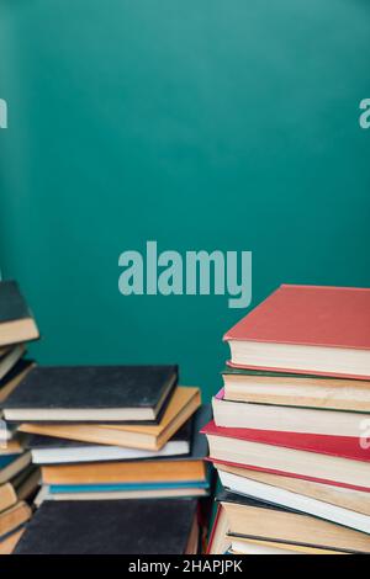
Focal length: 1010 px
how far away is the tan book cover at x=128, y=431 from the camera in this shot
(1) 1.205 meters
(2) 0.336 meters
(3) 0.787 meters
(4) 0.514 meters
(1)
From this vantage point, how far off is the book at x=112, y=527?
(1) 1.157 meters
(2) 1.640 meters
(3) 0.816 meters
(1)
